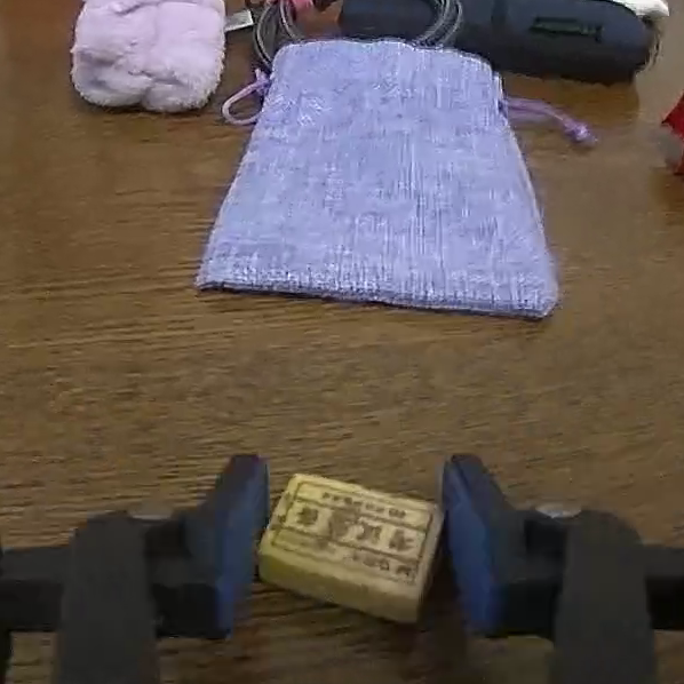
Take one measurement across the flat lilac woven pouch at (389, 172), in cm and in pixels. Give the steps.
True size ≈ 9.6 cm
Opposite edges: (242, 158), (533, 186)
Size in the image = √((533 - 242)² + (186 - 158)²) = 292 px
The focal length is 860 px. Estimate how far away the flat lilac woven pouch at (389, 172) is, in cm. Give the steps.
Depth = focal length × true size / size in the image = 860 × 9.6 / 292 = 28.3 cm
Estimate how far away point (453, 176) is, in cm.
27.3
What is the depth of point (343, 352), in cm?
21.1
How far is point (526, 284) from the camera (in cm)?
22.8
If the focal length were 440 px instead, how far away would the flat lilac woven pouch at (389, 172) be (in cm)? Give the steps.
Depth = focal length × true size / size in the image = 440 × 9.6 / 292 = 14.5 cm
